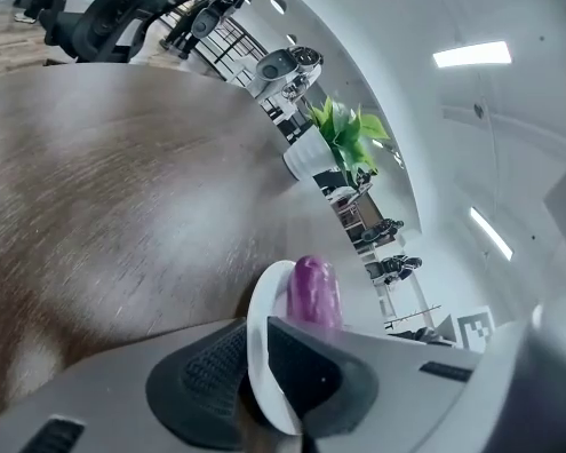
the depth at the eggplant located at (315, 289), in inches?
Somewhere near 5.5 in.
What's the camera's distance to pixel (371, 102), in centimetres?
Depth: 333.7 cm.
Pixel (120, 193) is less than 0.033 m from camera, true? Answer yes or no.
no
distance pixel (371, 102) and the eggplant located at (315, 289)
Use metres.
Approximately 4.742 m.
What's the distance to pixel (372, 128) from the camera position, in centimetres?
37.0 cm, roughly.
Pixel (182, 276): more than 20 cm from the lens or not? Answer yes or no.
no
